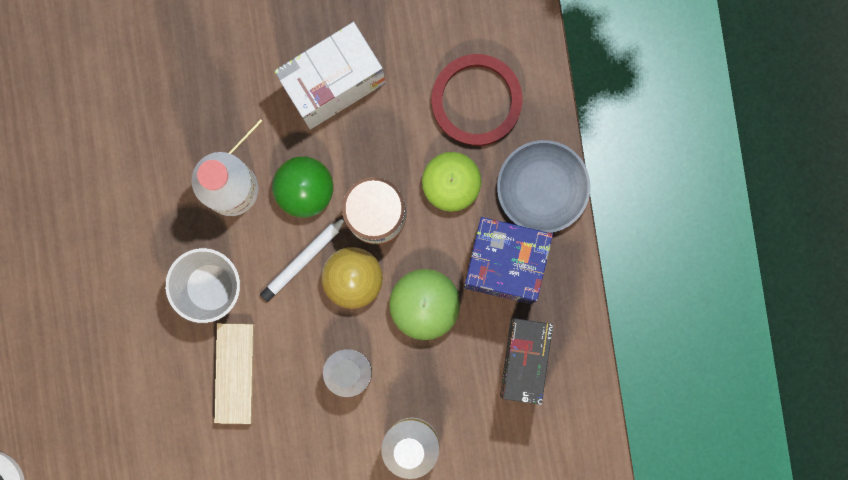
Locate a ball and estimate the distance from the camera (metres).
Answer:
(302, 187), 2.778 metres

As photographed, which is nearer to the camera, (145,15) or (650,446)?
(145,15)

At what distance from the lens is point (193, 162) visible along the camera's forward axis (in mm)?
2848

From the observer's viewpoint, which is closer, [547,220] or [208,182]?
[208,182]

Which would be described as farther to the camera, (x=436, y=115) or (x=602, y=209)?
(x=602, y=209)

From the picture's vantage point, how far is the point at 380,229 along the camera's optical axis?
2.721m

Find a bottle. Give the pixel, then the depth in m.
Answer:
[347,372], 2.725 m

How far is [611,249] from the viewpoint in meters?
3.614

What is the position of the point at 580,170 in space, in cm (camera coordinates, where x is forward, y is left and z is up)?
(282.4, -17.0, 7.6)

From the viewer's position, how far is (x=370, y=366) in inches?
109.78

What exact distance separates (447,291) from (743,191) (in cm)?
94.5

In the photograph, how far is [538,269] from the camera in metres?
2.640

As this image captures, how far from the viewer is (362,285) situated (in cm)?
277.7

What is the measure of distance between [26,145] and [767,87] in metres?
0.963

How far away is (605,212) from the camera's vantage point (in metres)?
3.616

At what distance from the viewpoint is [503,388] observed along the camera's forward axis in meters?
2.716

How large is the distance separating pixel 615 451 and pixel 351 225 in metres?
0.392

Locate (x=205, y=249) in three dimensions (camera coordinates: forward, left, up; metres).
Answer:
(2.756, 0.232, -0.010)

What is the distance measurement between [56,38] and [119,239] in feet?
0.763
